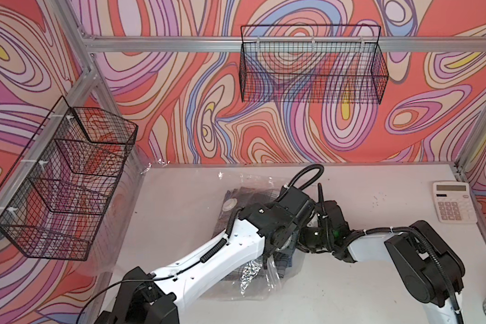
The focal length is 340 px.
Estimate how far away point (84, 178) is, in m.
0.949
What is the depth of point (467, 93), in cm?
105.1
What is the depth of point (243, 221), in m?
0.570
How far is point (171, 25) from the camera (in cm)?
89.3
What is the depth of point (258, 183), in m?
1.158
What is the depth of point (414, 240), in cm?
64.6
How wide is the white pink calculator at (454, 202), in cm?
12.5
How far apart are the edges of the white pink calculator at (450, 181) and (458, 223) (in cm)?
15.1
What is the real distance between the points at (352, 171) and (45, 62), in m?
0.940
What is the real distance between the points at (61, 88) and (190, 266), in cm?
67.2
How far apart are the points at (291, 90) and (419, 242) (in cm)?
62.8
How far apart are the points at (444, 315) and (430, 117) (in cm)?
73.8
